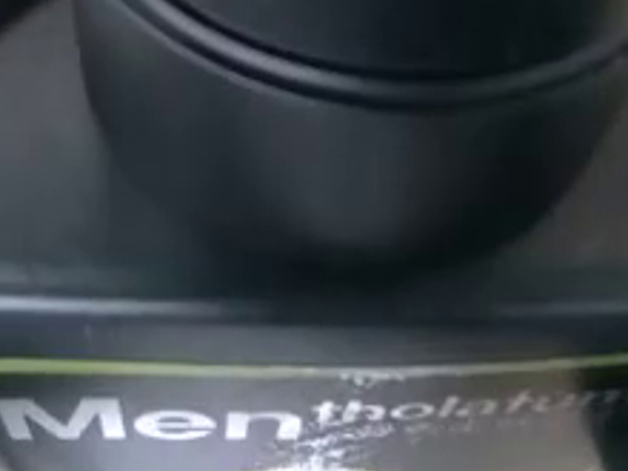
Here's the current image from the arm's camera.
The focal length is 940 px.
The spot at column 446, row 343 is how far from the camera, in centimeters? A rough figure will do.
Roughly 6 cm.
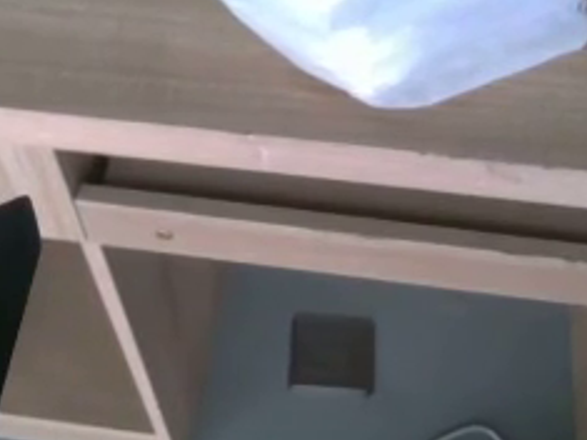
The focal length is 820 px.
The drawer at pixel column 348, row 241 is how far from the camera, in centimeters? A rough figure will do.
Roughly 51 cm.
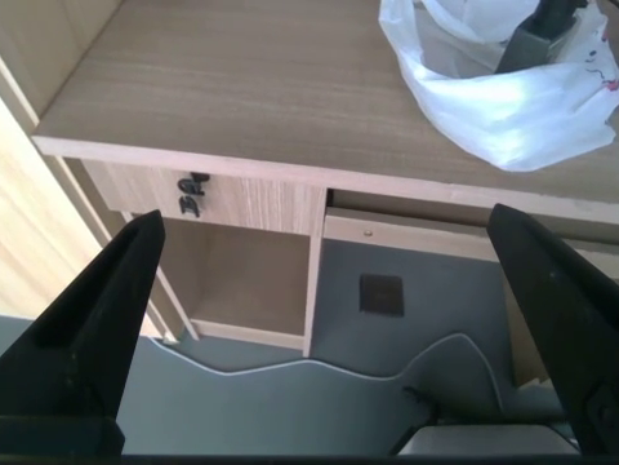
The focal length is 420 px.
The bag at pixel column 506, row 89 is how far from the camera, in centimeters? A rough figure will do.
Roughly 36 cm.
